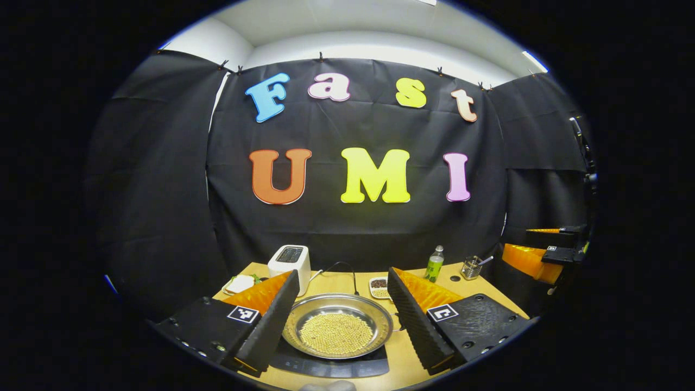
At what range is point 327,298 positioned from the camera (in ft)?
1.37

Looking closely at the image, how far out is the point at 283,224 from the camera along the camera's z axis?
2.582ft

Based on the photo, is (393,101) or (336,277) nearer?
(336,277)

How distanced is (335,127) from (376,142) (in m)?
0.21

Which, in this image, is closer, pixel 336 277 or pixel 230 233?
pixel 336 277

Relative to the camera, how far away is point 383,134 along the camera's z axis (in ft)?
2.59

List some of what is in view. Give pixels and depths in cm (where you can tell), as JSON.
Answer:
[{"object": "white toaster", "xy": [290, 261], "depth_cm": 54.2}, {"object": "steel pot", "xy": [338, 325], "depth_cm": 34.7}, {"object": "wooden table", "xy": [478, 285], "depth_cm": 48.3}, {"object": "black induction cooktop", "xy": [332, 367]}, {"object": "green bottle", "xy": [435, 263], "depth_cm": 56.1}]

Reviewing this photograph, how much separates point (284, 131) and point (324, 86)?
0.36m

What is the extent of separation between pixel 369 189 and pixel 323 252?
1.340 feet

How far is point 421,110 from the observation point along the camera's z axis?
77.5 centimetres

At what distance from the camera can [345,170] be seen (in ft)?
2.60

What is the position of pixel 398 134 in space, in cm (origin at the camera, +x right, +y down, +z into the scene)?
(26.4, -36.8, 79.3)

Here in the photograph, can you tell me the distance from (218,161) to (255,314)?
973 millimetres

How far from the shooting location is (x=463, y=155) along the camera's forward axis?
0.79 m

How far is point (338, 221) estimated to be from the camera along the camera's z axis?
0.80 m

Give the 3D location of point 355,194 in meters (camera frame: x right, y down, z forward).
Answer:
(0.047, -0.025, 0.809)

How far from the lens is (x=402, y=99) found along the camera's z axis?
2.520 feet

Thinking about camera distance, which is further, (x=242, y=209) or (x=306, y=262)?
(x=242, y=209)
